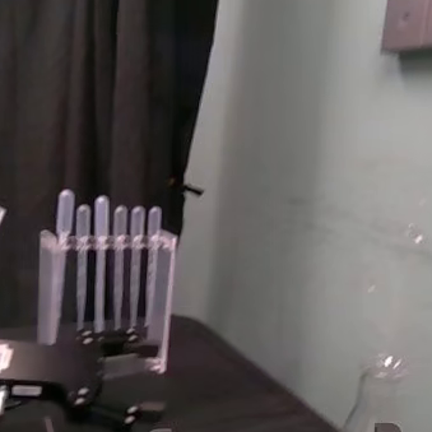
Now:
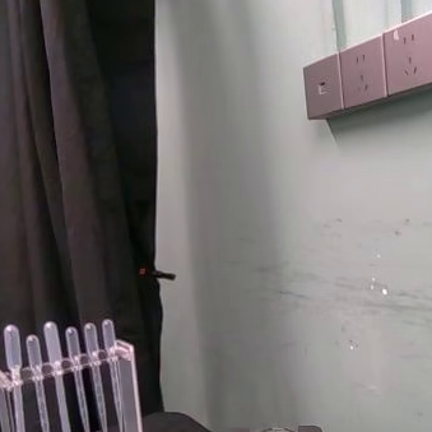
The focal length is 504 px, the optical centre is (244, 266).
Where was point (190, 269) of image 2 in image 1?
[217, 190]
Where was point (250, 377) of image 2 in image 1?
[258, 304]
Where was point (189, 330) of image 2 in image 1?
[203, 250]
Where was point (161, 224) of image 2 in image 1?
[194, 140]
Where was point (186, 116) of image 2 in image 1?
[245, 31]
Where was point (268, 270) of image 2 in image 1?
[300, 202]
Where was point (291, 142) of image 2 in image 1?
[354, 74]
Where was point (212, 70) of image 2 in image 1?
out of view
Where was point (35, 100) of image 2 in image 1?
out of view
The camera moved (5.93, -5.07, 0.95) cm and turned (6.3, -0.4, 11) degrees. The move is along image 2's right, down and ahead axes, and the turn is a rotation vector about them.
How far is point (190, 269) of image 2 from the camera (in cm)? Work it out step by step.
In image 1: (217, 190)
Lens distortion: small
Corrected for the turn = (217, 190) rotated by (-6.3, 0.4, -11) degrees = (212, 252)
Shift in x = 212 - 190 = 22 px
Pixels from centre = 212 - 244 = -32 px
Depth = (focal length · move right - pixels from centre · move ahead) / shift = (504 · 5.93 - (-32) · 0.95) / 22 = (2988.72 - (-30.4)) / 22 = 3019.12 / 22 = 137.2 cm
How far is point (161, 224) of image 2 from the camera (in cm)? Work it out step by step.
In image 1: (194, 140)
Lens distortion: small
Corrected for the turn = (194, 140) rotated by (-6.3, 0.4, -11) degrees = (181, 208)
Shift in x = 181 - 161 = 20 px
Pixels from centre = 181 - 244 = -63 px
Depth = (focal length · move right - pixels from centre · move ahead) / shift = (504 · 5.93 - (-63) · 0.95) / 20 = (2988.72 - (-59.85)) / 20 = 3048.57 / 20 = 152.4 cm
